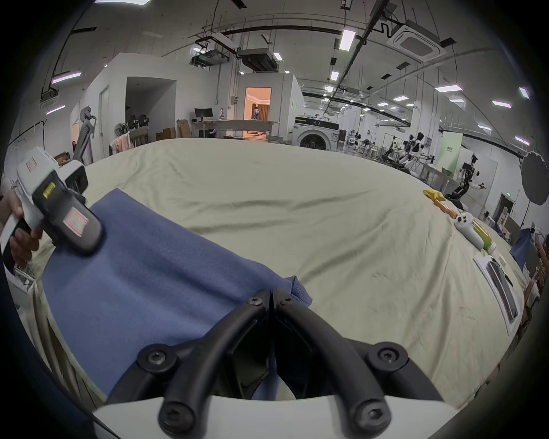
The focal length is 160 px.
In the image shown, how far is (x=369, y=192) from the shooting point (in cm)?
35.9

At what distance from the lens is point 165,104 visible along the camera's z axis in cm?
380.1

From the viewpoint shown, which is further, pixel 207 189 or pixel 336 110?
pixel 336 110

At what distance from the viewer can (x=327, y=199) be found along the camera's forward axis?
0.291 meters

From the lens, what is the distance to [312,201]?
277mm

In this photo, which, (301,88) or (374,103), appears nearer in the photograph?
(374,103)

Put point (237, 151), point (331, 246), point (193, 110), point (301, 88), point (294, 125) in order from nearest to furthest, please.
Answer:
point (331, 246) → point (237, 151) → point (294, 125) → point (193, 110) → point (301, 88)

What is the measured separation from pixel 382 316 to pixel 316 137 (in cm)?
224.2

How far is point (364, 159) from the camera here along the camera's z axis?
0.899 m

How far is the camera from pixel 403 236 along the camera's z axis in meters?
0.214

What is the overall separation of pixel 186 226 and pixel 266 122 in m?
2.003

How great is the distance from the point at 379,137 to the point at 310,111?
358.0 cm

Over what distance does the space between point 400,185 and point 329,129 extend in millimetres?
1673

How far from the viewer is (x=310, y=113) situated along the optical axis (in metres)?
6.748

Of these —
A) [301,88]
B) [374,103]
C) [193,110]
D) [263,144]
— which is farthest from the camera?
[301,88]

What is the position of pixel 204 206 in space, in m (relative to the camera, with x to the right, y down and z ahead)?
(-0.107, -0.021, 0.231)

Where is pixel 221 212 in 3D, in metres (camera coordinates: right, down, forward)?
(-0.075, -0.011, 0.222)

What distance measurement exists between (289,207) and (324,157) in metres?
0.543

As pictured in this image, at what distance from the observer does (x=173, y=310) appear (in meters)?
0.144

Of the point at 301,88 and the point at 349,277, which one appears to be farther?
the point at 301,88

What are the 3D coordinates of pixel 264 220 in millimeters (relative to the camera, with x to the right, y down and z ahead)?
(-14, 0, 218)

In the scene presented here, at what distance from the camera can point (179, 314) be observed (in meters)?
0.144

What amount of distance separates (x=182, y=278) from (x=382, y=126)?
8.866 metres
